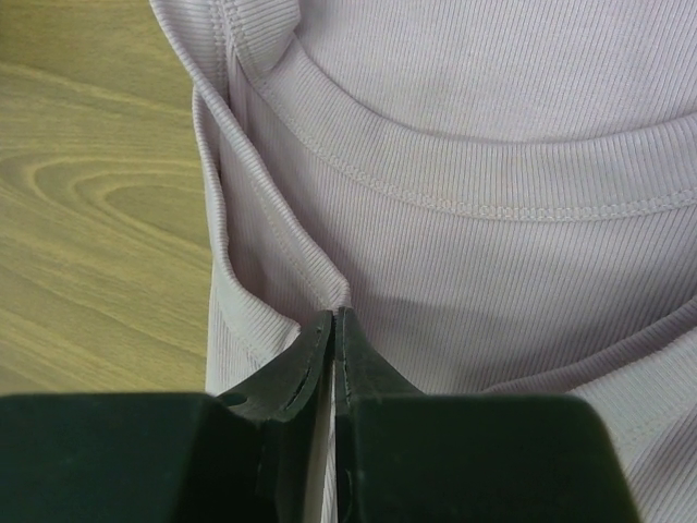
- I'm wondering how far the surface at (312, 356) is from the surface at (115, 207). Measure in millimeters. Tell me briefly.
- Best guess: 166 millimetres.
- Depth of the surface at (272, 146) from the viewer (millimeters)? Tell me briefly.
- 169 millimetres, roughly.
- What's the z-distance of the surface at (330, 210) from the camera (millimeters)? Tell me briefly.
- Approximately 163 millimetres.
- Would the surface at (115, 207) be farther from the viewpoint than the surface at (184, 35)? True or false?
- True
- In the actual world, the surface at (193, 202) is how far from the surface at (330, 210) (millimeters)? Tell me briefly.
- roughly 71 millimetres
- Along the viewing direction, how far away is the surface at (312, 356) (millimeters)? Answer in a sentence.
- The depth is 100 millimetres.
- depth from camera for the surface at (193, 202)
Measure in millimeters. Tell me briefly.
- Roughly 194 millimetres from the viewpoint.
